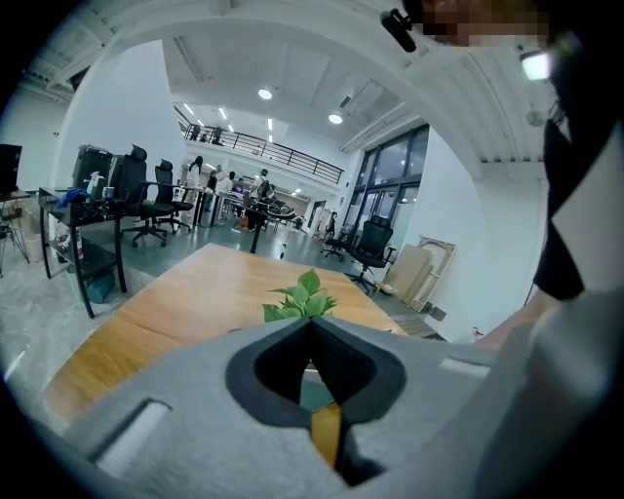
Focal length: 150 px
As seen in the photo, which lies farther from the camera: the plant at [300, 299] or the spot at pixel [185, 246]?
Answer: spot at pixel [185, 246]
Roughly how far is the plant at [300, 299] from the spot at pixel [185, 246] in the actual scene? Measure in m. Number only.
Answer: 2.28
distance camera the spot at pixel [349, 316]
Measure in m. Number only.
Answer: 0.59
